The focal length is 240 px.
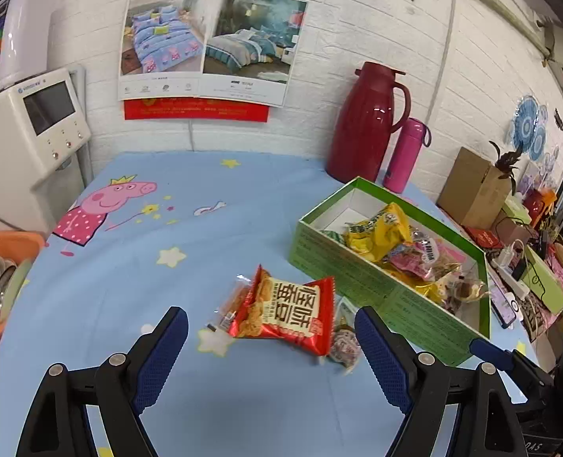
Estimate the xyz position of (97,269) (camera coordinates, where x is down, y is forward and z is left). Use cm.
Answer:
(5.0, 25.0, 24.2)

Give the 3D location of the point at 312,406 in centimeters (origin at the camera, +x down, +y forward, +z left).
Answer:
(16.4, 18.1, -3.1)

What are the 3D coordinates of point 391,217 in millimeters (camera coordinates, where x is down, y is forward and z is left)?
(-16, 289, -140)

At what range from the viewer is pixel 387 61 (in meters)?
0.487

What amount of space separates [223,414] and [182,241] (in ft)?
0.760

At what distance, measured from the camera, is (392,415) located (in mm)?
175

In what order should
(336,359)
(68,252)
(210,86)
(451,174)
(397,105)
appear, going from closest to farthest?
(336,359)
(68,252)
(210,86)
(397,105)
(451,174)

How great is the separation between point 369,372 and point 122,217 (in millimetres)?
414

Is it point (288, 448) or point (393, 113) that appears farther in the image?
point (393, 113)

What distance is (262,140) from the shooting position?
1.956ft

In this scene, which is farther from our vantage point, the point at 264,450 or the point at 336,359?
the point at 336,359

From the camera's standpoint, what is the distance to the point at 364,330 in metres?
0.102

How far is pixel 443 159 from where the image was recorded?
70.4 centimetres

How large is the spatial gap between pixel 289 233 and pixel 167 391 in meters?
0.274

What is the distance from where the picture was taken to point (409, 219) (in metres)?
0.395

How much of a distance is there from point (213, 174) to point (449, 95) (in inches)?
29.42

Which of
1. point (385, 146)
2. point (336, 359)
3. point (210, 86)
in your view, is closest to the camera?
point (336, 359)

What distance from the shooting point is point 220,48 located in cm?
41.5

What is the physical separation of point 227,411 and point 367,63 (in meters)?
0.636

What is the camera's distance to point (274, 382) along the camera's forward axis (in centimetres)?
19.5

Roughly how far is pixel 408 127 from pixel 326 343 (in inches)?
20.62

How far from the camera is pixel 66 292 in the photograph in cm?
20.8

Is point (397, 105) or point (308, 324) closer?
point (308, 324)
